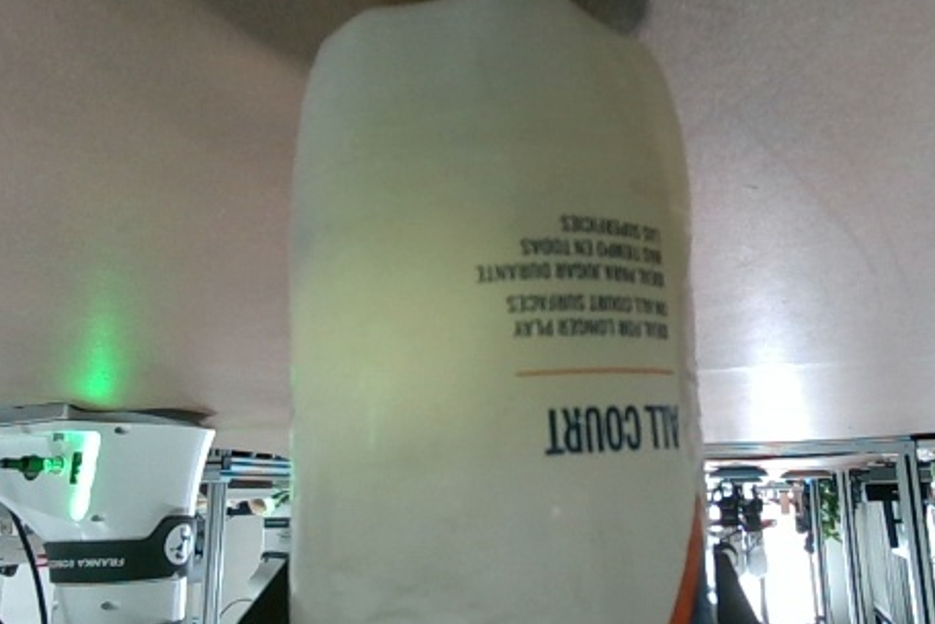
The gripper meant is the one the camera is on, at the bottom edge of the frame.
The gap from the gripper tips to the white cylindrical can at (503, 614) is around 61 millimeters.
